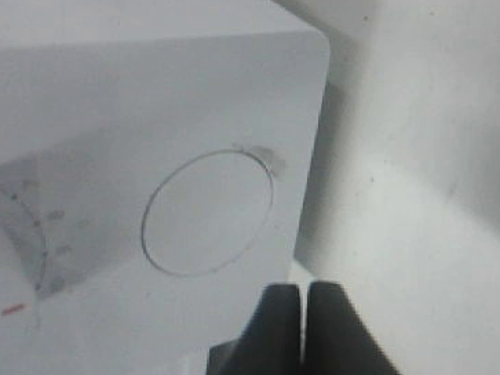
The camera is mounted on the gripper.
(1) Jaw opening for the round button near (x=207, y=213)? Answer in meters.
Solution: 0.035
